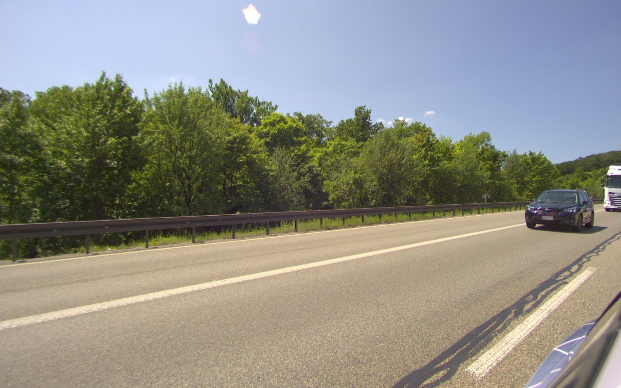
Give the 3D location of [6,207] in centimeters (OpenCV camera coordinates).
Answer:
(-1314, 73, 1408)

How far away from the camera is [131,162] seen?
14184 mm

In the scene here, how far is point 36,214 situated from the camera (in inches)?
556

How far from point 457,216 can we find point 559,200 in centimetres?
580

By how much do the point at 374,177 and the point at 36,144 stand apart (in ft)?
67.5

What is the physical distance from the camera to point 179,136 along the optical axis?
13686 mm

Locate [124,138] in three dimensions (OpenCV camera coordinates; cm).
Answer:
(-851, -235, 1501)

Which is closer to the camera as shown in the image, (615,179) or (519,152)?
(615,179)

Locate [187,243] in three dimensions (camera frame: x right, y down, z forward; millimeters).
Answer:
(-3438, 1482, 9254)

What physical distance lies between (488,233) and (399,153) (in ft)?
42.0

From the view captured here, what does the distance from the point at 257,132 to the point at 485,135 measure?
3610cm

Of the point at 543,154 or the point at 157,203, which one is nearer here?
the point at 157,203

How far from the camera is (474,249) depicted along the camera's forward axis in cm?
838

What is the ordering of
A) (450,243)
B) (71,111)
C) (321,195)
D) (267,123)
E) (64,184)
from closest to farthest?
(450,243)
(64,184)
(71,111)
(321,195)
(267,123)

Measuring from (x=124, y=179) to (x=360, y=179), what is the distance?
17.3 metres

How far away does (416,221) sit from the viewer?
1562 centimetres

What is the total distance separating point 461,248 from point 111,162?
1464 cm

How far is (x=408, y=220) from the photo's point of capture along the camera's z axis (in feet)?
55.3

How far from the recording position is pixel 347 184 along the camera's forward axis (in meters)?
25.4

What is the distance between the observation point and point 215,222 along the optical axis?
9.74 meters

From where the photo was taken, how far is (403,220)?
1635cm

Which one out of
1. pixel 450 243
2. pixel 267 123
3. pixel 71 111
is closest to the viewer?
pixel 450 243
